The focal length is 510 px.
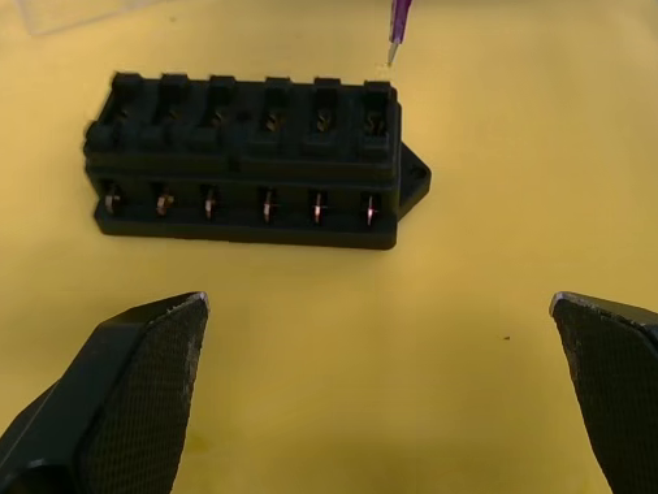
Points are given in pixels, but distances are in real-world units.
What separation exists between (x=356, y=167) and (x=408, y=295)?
0.129 feet

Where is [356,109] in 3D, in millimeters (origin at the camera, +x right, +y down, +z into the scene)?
(8, -40, 150)

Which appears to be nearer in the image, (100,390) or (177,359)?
(100,390)

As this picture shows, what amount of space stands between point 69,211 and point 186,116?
2.15 inches

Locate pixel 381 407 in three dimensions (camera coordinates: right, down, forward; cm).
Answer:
(1.3, 3.9, 12.4)

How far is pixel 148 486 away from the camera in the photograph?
0.235 ft

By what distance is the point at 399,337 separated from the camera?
13.7 centimetres

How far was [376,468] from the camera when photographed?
115 millimetres

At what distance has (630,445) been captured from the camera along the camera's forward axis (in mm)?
73

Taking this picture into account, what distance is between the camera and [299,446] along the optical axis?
118mm

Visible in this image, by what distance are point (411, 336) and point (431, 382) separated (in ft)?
0.05

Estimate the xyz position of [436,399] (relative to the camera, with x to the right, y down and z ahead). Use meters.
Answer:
(0.026, 0.037, 0.124)

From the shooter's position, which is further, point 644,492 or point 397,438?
point 397,438

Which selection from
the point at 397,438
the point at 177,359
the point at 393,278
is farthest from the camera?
the point at 393,278

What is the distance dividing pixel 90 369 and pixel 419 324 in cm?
9.2

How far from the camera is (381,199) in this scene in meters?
0.15

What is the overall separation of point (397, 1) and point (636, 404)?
8.6 cm

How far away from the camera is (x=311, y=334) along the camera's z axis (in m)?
0.14

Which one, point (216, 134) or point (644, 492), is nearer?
point (644, 492)

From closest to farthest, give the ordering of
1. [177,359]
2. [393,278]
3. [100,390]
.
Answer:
[100,390] < [177,359] < [393,278]

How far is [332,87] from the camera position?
6.00 inches

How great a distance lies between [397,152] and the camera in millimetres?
144
